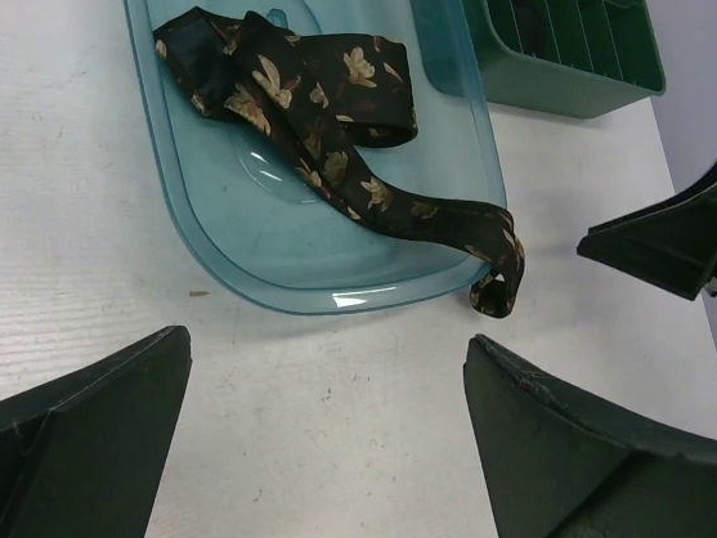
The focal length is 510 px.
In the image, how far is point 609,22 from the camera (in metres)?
0.605

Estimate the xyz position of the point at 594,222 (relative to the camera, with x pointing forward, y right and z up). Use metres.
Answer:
(0.595, 0.273, 0.054)

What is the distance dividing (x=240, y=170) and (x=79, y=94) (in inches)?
4.14

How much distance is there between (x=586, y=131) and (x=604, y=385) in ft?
1.001

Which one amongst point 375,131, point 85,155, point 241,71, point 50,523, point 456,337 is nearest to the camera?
point 50,523

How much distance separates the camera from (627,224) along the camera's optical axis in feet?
1.157

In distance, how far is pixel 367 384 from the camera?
0.369 metres

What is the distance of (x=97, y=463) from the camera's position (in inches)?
3.64

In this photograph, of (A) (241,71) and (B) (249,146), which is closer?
(A) (241,71)

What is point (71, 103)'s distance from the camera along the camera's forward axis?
0.292m

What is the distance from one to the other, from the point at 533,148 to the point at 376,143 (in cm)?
22.9

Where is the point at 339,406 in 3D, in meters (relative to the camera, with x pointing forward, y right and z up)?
(0.352, -0.014, -0.096)

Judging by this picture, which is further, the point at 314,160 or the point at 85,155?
the point at 314,160

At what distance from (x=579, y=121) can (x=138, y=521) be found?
0.650 metres

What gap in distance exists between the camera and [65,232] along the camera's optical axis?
10.85 inches

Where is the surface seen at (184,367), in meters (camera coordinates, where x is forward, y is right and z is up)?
(0.144, -0.050, -0.028)

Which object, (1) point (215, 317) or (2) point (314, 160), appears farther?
(2) point (314, 160)

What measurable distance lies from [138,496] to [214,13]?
13.44 inches

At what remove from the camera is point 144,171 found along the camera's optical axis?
0.309 meters

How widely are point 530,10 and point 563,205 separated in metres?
0.201

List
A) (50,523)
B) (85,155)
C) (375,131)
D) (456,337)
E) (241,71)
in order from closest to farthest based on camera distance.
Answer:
(50,523), (85,155), (241,71), (375,131), (456,337)

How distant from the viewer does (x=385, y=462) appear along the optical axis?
1.194 feet

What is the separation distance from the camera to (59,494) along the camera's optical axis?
0.265 ft
